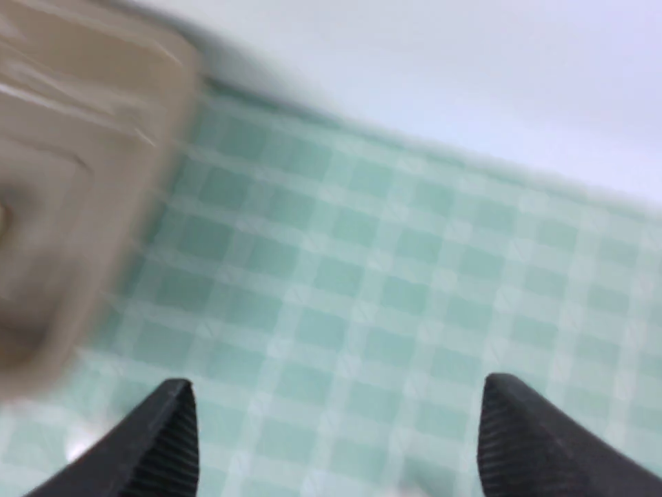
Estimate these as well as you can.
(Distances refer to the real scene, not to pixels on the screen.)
<question>Can you measure the spot at pixel (365, 385) to the spot at pixel (489, 120)?</question>
<answer>19.1 centimeters</answer>
<question>Along the viewing direction, how far away is the spot at pixel (314, 110)?</question>
<answer>45.0 centimeters</answer>
<question>I'd like to know the distance between the spot at pixel (216, 324) and the spot at pixel (403, 186).</question>
<answer>16.6 centimeters</answer>
<question>How far does the camera sit from the spot at pixel (628, 250)?</question>
<answer>47.3 centimeters</answer>
<question>Please give distance of the spot at pixel (628, 250) from the spot at pixel (609, 351).</question>
<answer>7.8 centimeters</answer>
<question>depth from camera for the spot at pixel (365, 385)</question>
<answer>42.0 centimeters</answer>
